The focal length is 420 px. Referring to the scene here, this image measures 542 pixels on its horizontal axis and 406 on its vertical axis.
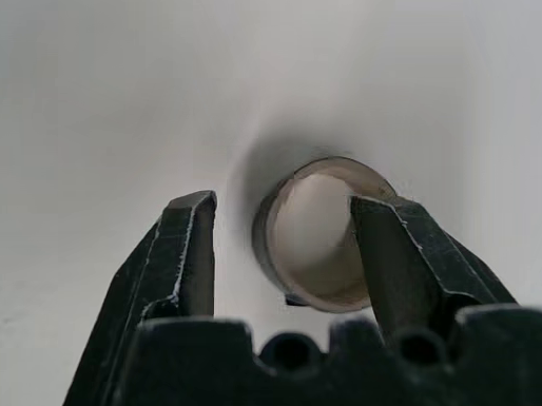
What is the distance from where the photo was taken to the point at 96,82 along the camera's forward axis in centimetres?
13.3

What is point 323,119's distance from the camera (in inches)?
6.18

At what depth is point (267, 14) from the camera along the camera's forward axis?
6.08 inches

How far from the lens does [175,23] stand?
0.469ft

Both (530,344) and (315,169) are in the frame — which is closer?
(530,344)

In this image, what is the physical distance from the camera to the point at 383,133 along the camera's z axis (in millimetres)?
165

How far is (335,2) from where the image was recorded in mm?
165

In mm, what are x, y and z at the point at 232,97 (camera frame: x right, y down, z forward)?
(-14, -38, 147)

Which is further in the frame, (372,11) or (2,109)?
(372,11)

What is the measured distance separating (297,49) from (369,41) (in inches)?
1.27

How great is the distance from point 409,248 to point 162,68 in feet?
0.34

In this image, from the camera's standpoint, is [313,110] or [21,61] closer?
[21,61]

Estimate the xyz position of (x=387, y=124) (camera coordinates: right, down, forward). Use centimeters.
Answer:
(4.6, -3.1, 16.6)

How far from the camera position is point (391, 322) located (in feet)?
0.27

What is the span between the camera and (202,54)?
0.14m

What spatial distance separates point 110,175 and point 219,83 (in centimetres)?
4.9

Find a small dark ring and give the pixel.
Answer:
(307, 243)

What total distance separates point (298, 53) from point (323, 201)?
5.7cm
